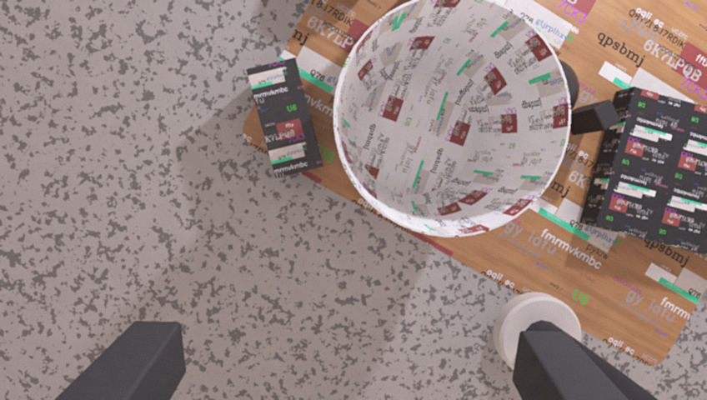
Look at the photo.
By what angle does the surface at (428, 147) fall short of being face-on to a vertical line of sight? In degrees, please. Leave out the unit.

0

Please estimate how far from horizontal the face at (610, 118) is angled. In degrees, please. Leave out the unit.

0

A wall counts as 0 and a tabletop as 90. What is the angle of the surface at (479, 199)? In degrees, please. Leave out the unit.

10

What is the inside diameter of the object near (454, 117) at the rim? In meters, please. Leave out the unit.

0.170

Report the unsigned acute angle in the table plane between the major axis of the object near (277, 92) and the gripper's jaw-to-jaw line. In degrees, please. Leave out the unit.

74

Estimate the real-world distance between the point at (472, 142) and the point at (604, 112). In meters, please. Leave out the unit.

0.124

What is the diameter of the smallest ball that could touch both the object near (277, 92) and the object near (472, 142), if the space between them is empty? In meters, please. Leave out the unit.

0.022

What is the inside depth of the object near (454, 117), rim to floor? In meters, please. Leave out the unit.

0.138

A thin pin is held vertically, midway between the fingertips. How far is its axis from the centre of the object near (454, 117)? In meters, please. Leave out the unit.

0.116

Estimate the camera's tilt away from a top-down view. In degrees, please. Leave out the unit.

5

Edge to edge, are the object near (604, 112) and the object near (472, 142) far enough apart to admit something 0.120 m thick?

No

